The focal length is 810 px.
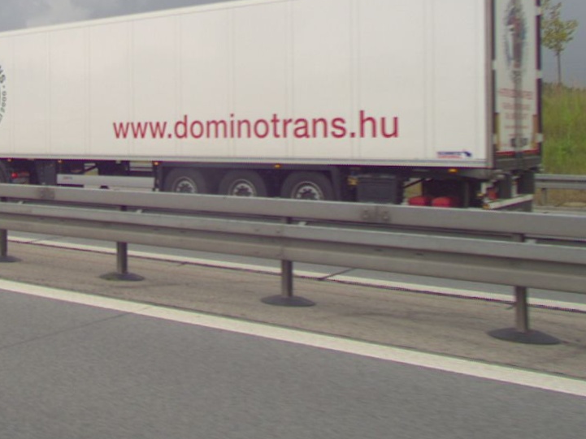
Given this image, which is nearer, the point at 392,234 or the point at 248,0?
the point at 392,234

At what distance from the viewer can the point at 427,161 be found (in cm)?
1311

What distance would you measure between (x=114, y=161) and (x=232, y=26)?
3.74m

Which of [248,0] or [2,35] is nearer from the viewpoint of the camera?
[248,0]

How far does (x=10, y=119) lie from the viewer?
694 inches

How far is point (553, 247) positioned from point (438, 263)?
2.59ft

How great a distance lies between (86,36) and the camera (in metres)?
16.2

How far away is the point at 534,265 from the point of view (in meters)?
6.33

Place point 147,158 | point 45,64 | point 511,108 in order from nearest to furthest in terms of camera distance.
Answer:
point 511,108 < point 147,158 < point 45,64

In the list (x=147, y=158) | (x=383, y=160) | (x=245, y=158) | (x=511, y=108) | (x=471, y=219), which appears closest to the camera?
(x=471, y=219)

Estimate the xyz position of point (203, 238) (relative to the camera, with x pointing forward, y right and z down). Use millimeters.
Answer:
(7669, -843, 175)

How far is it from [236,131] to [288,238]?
25.2ft

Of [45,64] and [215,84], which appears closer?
[215,84]

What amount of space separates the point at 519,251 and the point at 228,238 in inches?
102

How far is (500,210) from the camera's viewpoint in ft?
22.0

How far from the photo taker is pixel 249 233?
24.5 ft

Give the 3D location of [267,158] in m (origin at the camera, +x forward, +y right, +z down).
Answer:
(14.43, -0.45, -1.03)

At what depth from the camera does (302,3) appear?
13.8 metres

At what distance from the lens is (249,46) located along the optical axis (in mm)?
14364

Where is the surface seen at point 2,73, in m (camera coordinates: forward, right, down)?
(17.62, -6.63, -3.21)

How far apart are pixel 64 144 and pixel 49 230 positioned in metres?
8.75

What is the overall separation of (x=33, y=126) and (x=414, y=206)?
41.0ft

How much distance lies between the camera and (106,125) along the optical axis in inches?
638
